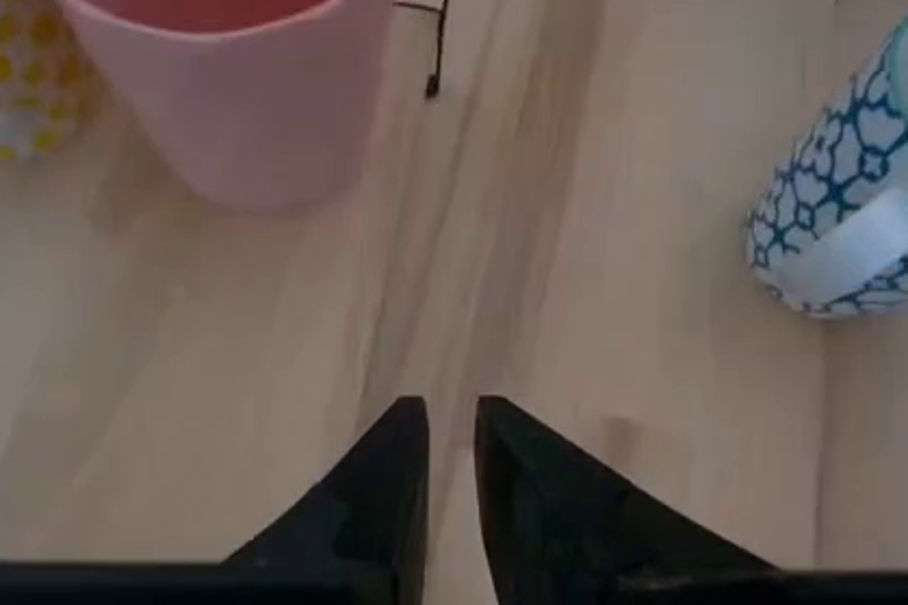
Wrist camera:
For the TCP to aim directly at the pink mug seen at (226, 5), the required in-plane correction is 6.7 cm to the left and 7.2 cm up.
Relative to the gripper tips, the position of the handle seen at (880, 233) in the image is higher.
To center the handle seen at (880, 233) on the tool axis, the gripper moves 12.9 cm to the right and 0.9 cm up.
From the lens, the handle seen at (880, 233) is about 20.0 cm away.
